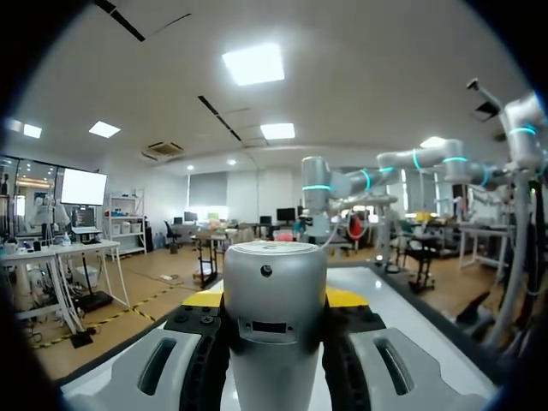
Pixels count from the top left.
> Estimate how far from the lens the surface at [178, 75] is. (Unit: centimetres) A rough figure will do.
145
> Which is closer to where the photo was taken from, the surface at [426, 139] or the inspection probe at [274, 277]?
inspection probe at [274, 277]
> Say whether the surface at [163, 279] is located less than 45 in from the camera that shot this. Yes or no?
no
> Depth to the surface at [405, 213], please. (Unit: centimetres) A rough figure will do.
406
